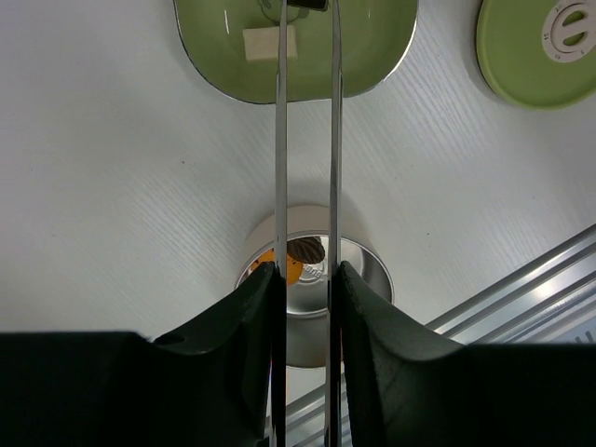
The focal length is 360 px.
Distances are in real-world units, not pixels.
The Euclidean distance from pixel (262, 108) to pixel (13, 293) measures 266 millimeters.
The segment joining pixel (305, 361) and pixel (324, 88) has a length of 202 millimeters.
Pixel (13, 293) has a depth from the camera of 309 millimeters.
